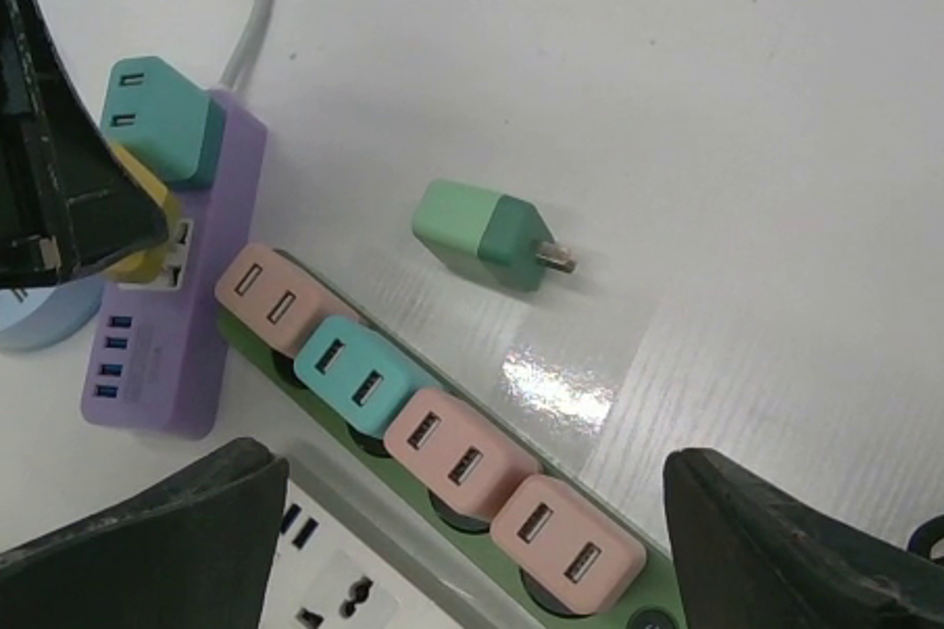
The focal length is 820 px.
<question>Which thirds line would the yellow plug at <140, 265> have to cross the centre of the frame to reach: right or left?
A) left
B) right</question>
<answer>B</answer>
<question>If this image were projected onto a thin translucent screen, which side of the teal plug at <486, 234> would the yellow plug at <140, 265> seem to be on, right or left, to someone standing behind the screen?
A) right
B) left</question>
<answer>A</answer>
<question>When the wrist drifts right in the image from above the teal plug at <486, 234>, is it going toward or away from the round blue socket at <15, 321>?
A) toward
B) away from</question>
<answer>B</answer>
